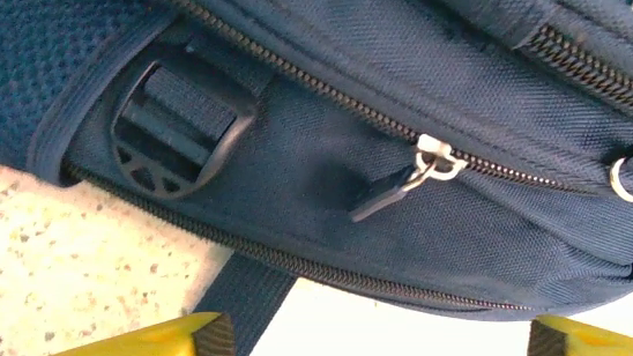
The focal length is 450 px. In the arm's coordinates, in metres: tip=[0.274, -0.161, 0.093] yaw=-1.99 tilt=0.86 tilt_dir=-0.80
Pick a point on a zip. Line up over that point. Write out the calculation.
Zip: pixel (298, 266)
Spot straight below the gripper: (288, 327)
Gap right in the picture ~ -0.004 m
Gap up in the picture ~ 0.019 m
Picture right, in the arm's axes = (cos(yaw), sin(yaw)) = (cos(-1.99), sin(-1.99)) = (-0.407, -0.913)
Picture up, in the arm's axes = (-sin(yaw), cos(yaw)) = (0.913, -0.407)
Move = gap right * picture right + gap up * picture up = -0.004 * (-0.407, -0.913) + 0.019 * (0.913, -0.407) = (0.019, -0.004) m
Goal = tip + move = (0.274, -0.161) + (0.019, -0.004) = (0.293, -0.165) m
Length of the move = sqrt(0.019**2 + (-0.004)**2) = 0.019 m
Lined up before the move (within 0.02 m)? 0.019 < 0.02, so yes
